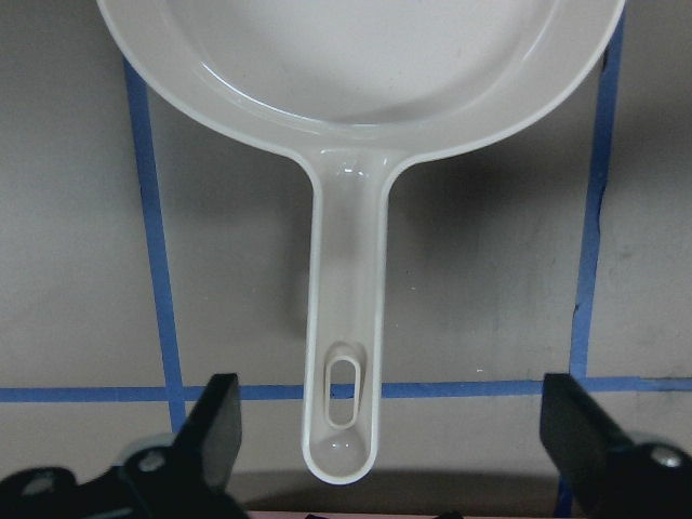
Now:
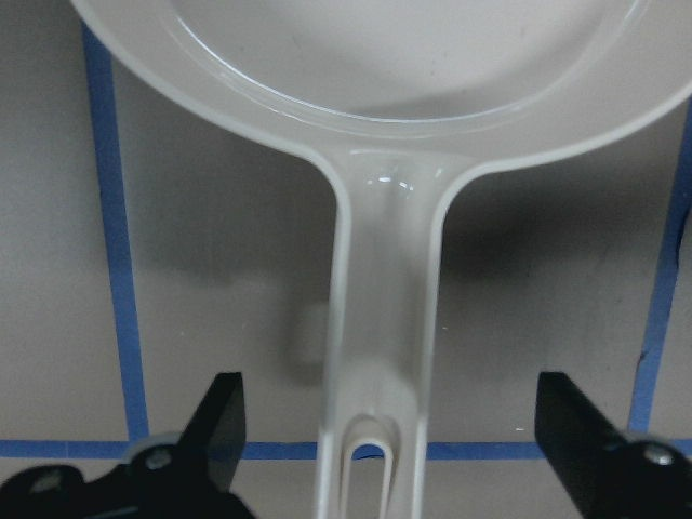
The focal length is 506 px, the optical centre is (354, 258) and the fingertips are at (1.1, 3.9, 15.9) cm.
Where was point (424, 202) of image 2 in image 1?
[374, 187]
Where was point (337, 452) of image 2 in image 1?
[320, 369]
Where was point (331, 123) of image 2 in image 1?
[311, 129]
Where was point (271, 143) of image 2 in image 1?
[264, 147]
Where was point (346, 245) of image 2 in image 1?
[319, 224]
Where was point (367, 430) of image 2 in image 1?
[342, 351]
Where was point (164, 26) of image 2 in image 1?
[186, 63]
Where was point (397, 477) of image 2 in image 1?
[364, 388]
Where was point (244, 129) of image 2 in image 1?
[246, 136]
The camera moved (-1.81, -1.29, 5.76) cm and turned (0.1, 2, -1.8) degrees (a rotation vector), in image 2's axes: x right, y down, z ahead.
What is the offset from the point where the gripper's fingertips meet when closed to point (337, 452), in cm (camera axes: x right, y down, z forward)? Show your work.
Same point in image 1: (320, 369)
Lens distortion: small
With the camera's turn undone = (320, 369) rotated by (-0.1, -2, 1.8) degrees = (299, 369)
Parallax in y = 369 - 452 = -83 px
Pixels from centre = 369 - 258 = 111 px
Depth = (focal length × move down - pixels from centre × move ahead) / parallax = (506 × (-1.29) - 111 × 5.76) / (-83) = (-652.74 - 639.36) / (-83) = -1292.1 / (-83) = 15.6 cm
Right of the camera = (x - centre x) × depth / focal length = (337 - 354) × 15.6 / 506 = -0.5 cm
Down from the camera = (y - centre y) × depth / focal length = (452 - 258) × 15.6 / 506 = 6.0 cm
Offset = (right, down, depth) - fingertips = (-0.5, 6.0, 15.6) - (1.1, 3.9, 15.9) = (-1.6, 2.1, -0.3) cm
Would the fingertips close on that exact spot? no
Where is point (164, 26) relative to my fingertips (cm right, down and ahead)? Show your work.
Same point in image 1: (186, 63)
Lens distortion: small
With the camera's turn undone = (186, 63) rotated by (-0.1, -2, 1.8) degrees = (173, 56)
Parallax in y = 56 - 26 = 30 px
Pixels from centre = 56 - 258 = -202 px
Depth = (focal length × move down - pixels from centre × move ahead) / parallax = (506 × (-1.29) - (-202) × 5.76) / 30 = (-652.74 - (-1163.52)) / 30 = 510.78 / 30 = 17.0 cm
Right of the camera = (x - centre x) × depth / focal length = (164 - 354) × 17.0 / 506 = -6.4 cm
Down from the camera = (y - centre y) × depth / focal length = (26 - 258) × 17.0 / 506 = -7.8 cm
Offset = (right, down, depth) - fingertips = (-6.4, -7.8, 17.0) - (1.1, 3.9, 15.9) = (-7.5, -11.7, 1.1) cm
Would the fingertips close on that exact spot? no
